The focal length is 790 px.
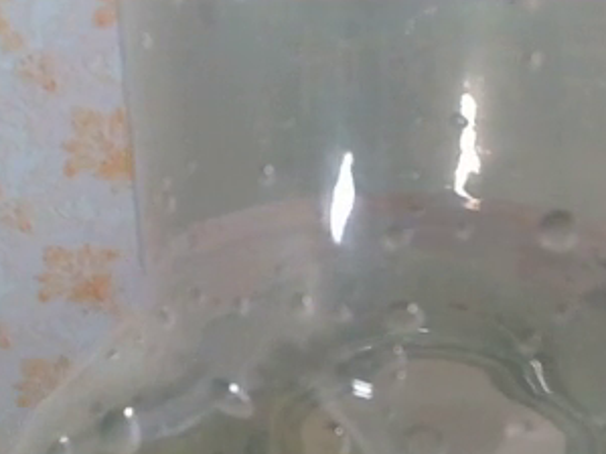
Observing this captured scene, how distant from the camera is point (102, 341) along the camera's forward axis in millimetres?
562

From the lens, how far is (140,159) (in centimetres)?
48.8

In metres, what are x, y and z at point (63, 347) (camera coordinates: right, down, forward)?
(-0.162, 0.083, 0.559)

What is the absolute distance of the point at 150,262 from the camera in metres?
0.54

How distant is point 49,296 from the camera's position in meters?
0.54

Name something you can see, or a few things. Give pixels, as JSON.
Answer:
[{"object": "clear bottle", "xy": [410, 400]}]

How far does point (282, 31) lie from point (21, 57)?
14.9cm

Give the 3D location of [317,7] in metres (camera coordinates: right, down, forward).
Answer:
(0.010, -0.134, 0.493)

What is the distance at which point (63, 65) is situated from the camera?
0.46 m

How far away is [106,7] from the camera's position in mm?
445

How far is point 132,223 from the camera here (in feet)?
1.71

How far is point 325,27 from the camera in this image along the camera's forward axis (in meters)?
0.50
